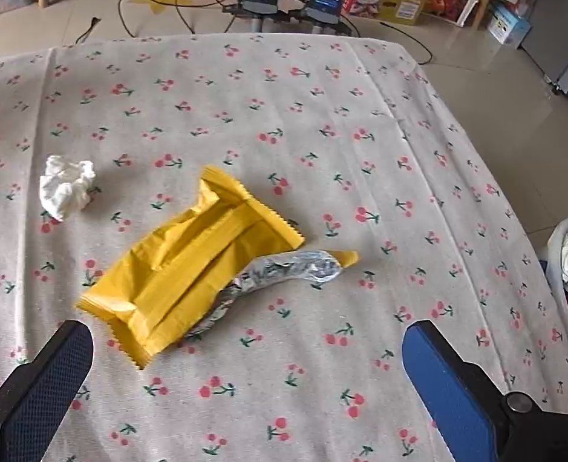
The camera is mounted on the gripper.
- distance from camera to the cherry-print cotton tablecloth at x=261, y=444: 7 in.
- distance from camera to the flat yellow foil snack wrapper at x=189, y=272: 7 in.
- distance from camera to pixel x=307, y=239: 9 in.
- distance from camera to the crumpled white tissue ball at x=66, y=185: 8 in.
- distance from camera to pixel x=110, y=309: 7 in.
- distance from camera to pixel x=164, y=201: 9 in.
